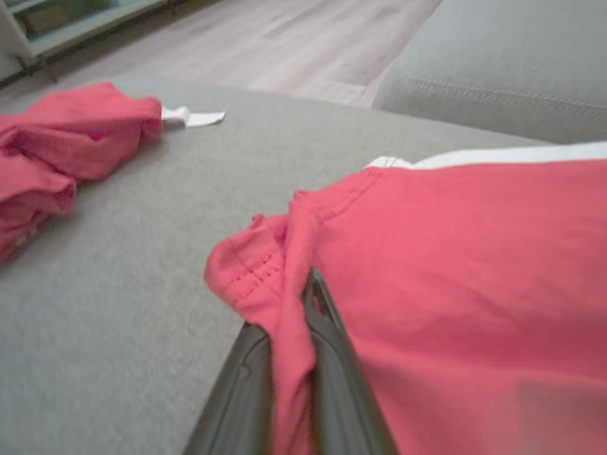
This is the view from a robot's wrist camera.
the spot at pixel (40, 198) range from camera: 186 mm
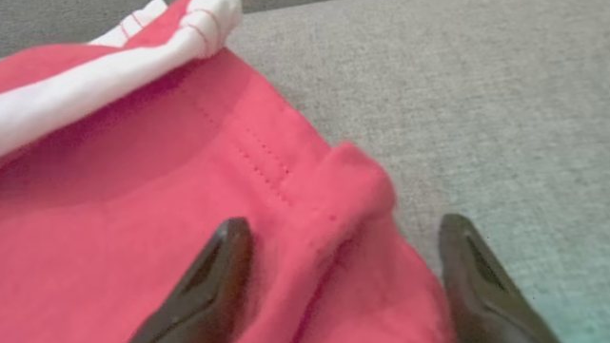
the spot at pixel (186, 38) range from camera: 120 mm
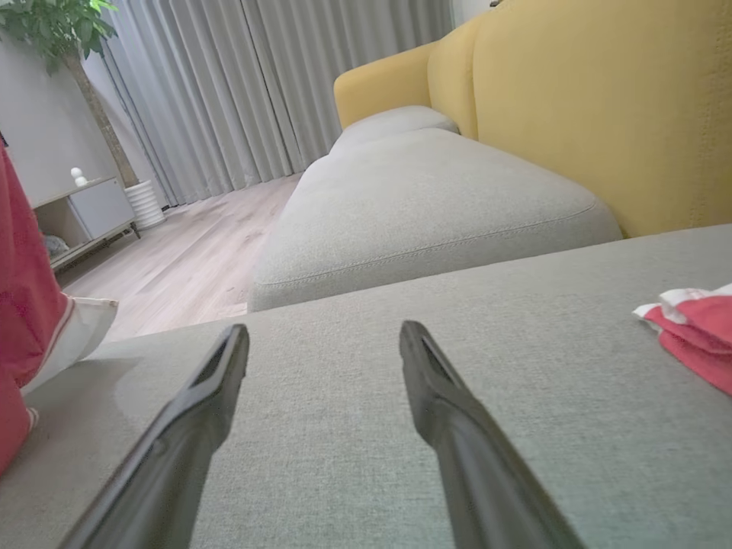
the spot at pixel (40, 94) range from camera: 2489 mm
